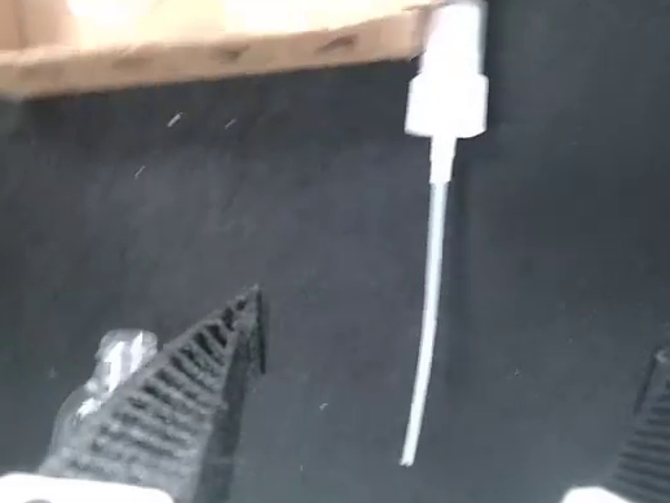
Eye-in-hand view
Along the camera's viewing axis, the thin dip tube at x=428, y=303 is 0.205 m out.
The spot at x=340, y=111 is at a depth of 0.203 m.
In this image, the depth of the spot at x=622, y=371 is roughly 0.200 m.
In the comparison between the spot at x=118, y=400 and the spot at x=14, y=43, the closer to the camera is the spot at x=118, y=400.
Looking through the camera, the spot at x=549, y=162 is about 0.196 m away.
